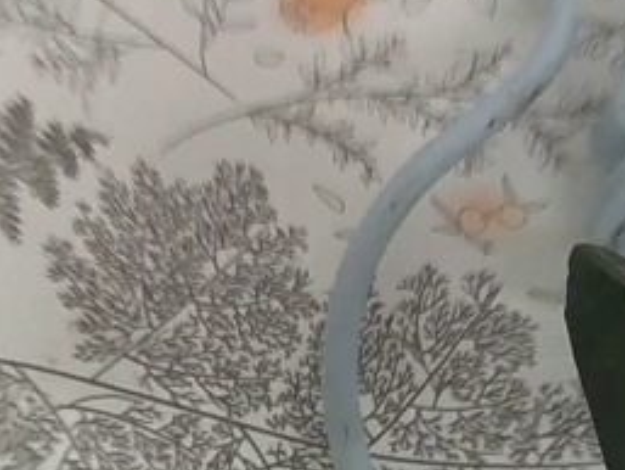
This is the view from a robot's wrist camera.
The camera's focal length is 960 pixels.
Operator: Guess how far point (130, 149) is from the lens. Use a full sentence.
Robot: Point (130, 149) appears at a camera distance of 22.9 cm.
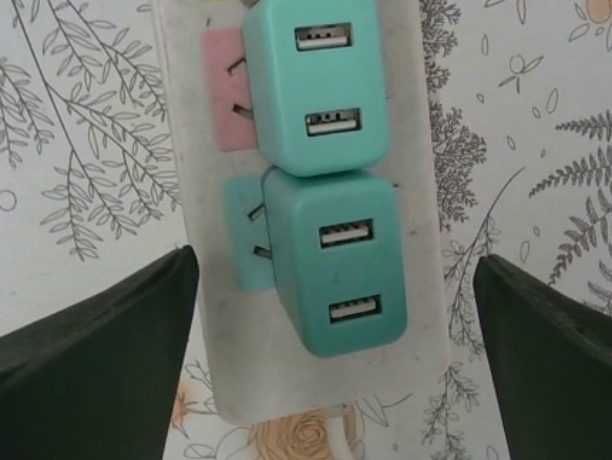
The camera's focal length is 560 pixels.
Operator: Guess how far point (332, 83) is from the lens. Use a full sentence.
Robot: Point (332, 83) appears at a camera distance of 11.7 cm.
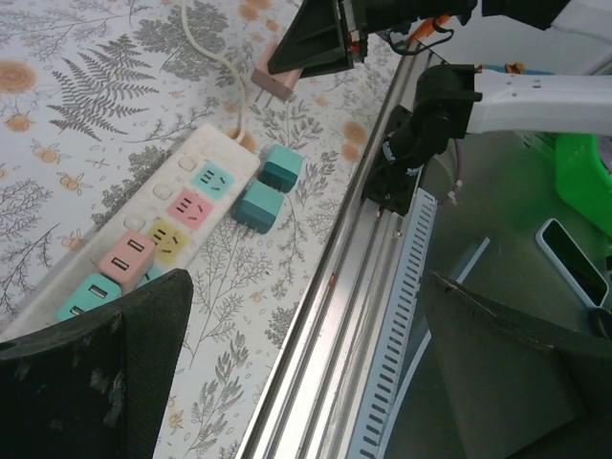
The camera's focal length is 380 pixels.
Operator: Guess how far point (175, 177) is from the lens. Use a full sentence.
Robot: Point (175, 177) appears at a camera distance of 37.2 cm.
